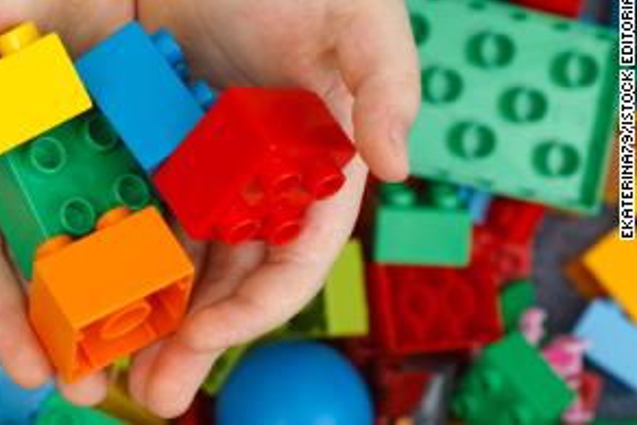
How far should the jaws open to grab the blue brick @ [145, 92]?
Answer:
The blue brick @ [145, 92]: about 2.9 cm.
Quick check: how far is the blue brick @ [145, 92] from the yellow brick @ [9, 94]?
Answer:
About 3.0 cm apart.
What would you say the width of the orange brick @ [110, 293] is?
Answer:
It measures about 2.8 cm.
